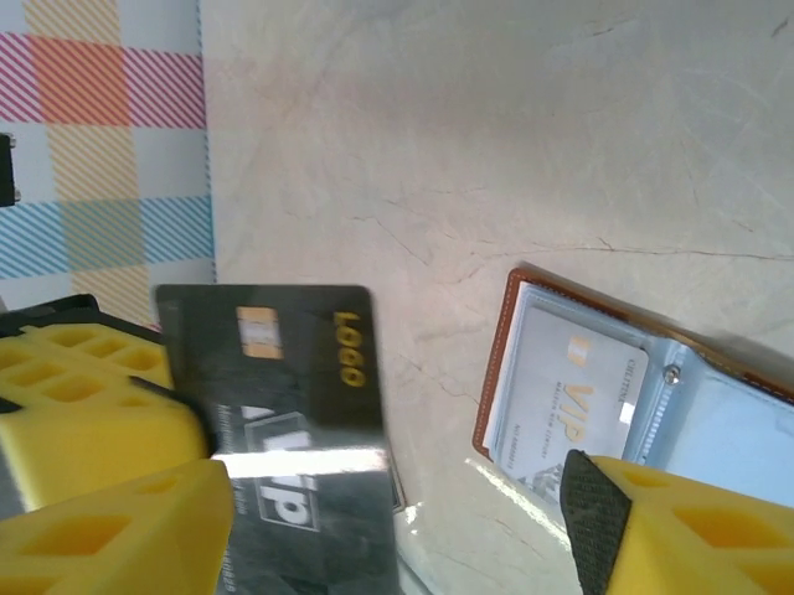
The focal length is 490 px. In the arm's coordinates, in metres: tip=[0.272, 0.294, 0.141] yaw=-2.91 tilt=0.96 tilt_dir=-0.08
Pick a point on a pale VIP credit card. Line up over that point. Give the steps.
Pale VIP credit card: pixel (577, 403)
Where the gripper would land: (689, 356)
Gap right in the picture: about -0.040 m
Gap up in the picture: about -0.030 m
Picture right, in the arm's axes = (cos(yaw), sin(yaw)) = (cos(-2.91), sin(-2.91)) = (-0.973, -0.230)
Picture up, in the arm's axes = (-sin(yaw), cos(yaw)) = (0.230, -0.973)
Move = gap right * picture right + gap up * picture up = -0.040 * (-0.973, -0.230) + (-0.030) * (0.230, -0.973) = (0.032, 0.038) m
Target = tip + move = (0.272, 0.294) + (0.032, 0.038) = (0.304, 0.332) m
Distance to move = sqrt(0.032^2 + 0.038^2) = 0.050 m
Lined up before moving (within 0.02 m)? 0.050 >= 0.02, so no
